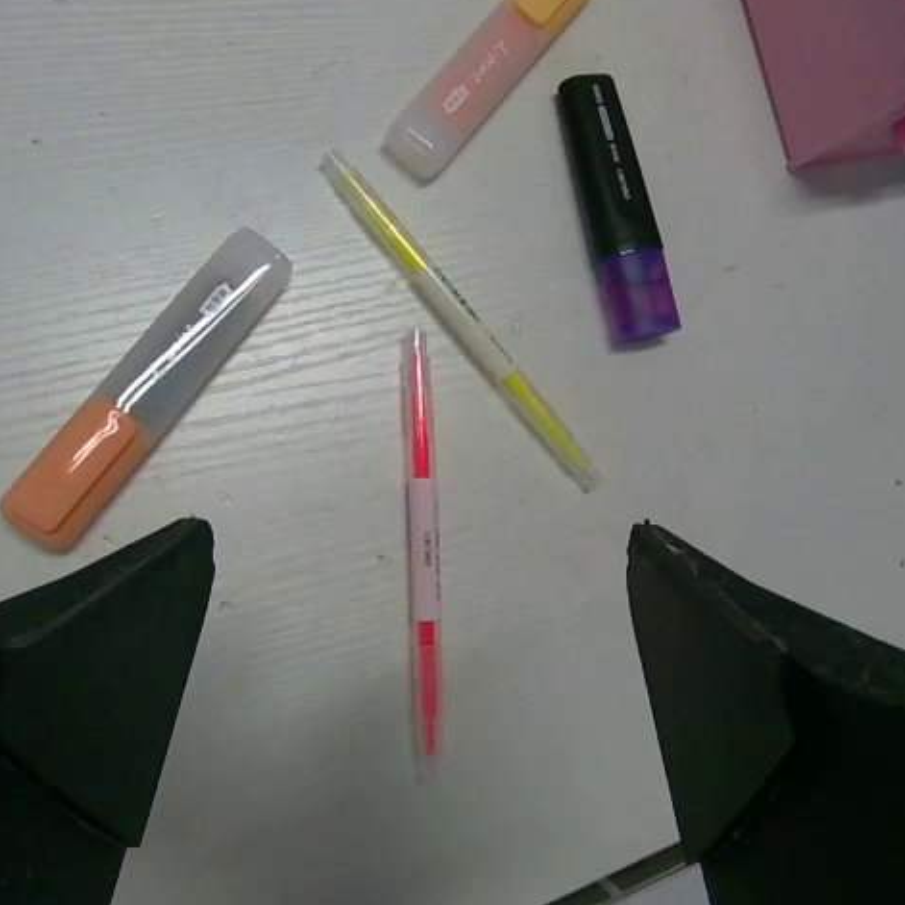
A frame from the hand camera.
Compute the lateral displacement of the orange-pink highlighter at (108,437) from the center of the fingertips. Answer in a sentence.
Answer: With respect to the gripper tips, the lateral displacement of the orange-pink highlighter at (108,437) is 9.5 centimetres to the left.
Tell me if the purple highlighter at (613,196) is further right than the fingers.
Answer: yep
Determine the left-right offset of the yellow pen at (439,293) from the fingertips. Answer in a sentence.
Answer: The lateral offset of the yellow pen at (439,293) from the gripper fingertips is 0.3 centimetres to the right.
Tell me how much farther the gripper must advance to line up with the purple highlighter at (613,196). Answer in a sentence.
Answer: Looking down the gripper's axis, the fingertips are behind the purple highlighter at (613,196) by 17.4 centimetres.
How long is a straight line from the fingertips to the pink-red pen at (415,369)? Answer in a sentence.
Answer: The pink-red pen at (415,369) lies roughly 12.5 centimetres from the fingertips.
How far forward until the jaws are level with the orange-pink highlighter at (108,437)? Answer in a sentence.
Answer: Projected onto the approach axis, the distance from the fingertips to the orange-pink highlighter at (108,437) comes to 6.4 centimetres.
